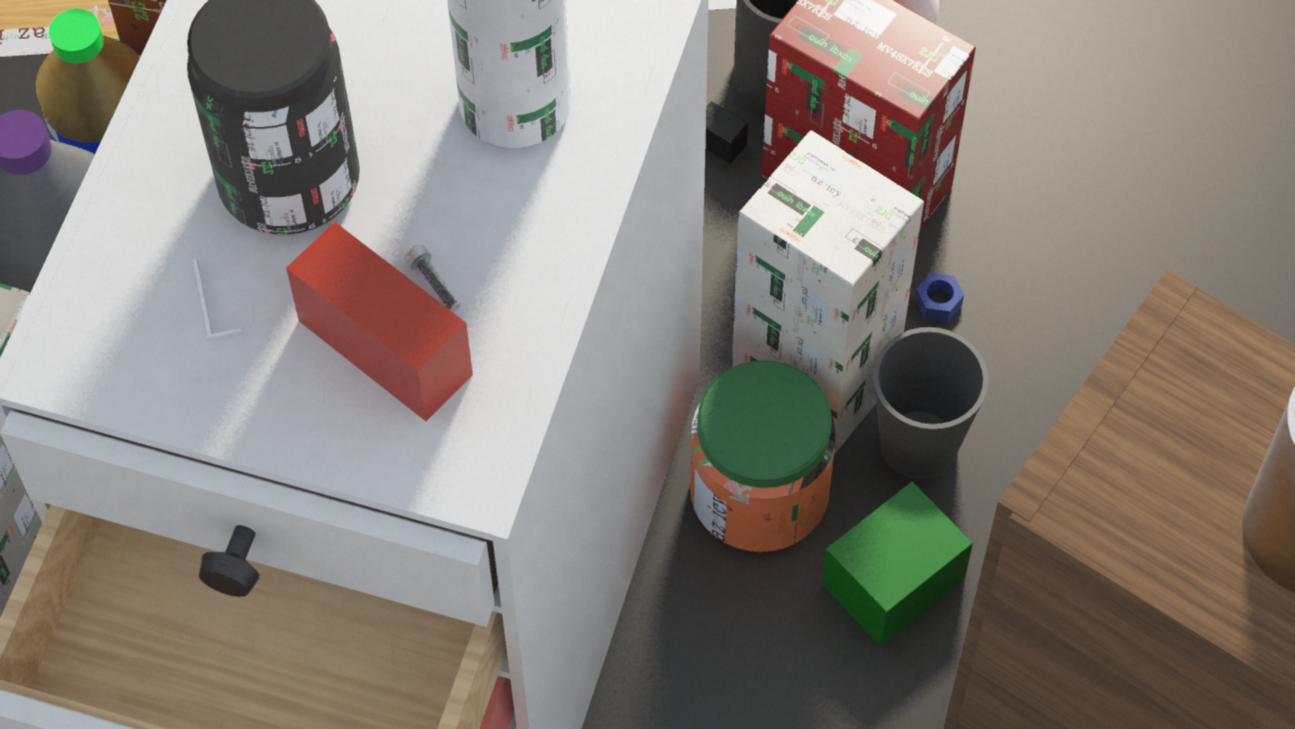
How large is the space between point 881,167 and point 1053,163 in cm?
15.8

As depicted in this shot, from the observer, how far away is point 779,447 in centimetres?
161.8

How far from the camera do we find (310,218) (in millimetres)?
1307

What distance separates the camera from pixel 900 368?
169.1 cm

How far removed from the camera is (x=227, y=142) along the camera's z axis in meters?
1.253

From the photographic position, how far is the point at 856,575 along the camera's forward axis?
1633mm

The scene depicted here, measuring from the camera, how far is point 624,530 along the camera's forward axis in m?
1.606

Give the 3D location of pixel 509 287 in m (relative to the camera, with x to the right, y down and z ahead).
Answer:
(-0.064, -0.035, 1.307)

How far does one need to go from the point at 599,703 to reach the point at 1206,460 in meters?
0.434

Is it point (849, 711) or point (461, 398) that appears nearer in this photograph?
point (461, 398)

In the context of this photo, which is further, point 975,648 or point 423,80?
point 975,648

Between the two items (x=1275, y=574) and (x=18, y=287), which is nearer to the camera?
(x=1275, y=574)

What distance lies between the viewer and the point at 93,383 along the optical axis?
50.59 inches

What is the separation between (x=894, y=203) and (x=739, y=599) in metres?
0.268

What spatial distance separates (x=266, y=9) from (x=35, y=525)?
0.453 m

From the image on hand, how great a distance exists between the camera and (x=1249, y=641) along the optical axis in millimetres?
1329

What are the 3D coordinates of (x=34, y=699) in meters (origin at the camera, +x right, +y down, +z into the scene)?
(-0.282, 0.154, 1.310)
